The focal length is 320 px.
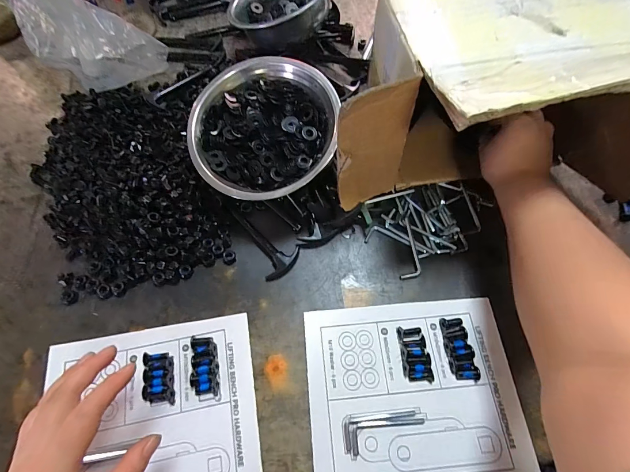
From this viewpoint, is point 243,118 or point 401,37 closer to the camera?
point 401,37

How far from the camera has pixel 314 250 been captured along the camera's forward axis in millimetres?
422

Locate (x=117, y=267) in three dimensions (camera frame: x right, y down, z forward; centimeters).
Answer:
(-24.6, 3.9, 40.0)

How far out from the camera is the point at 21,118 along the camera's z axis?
1.670ft

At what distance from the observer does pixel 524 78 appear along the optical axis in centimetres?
26.2

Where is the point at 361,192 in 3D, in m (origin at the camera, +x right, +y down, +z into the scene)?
(0.059, -0.055, 0.408)

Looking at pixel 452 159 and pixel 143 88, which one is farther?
pixel 143 88

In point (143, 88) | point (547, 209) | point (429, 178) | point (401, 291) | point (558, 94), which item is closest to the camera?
point (558, 94)

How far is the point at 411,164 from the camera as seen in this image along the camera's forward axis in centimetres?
46.7

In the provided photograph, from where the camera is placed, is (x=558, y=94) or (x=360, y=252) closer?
(x=558, y=94)

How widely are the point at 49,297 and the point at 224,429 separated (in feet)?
0.887

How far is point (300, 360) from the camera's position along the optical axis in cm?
36.7

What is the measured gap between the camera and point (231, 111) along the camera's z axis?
0.414m

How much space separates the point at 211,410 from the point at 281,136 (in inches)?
13.05

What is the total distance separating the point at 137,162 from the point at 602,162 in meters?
0.602

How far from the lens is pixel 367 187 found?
0.405 meters

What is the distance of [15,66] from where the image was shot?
0.572m

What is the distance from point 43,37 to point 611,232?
77.4 centimetres

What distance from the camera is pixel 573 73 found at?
25.5 centimetres

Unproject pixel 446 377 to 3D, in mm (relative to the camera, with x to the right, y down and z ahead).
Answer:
(145, 157, 357)

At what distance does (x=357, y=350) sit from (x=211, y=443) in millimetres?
180

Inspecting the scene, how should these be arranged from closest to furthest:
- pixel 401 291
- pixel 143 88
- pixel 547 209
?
pixel 547 209, pixel 401 291, pixel 143 88

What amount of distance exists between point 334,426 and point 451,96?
332mm
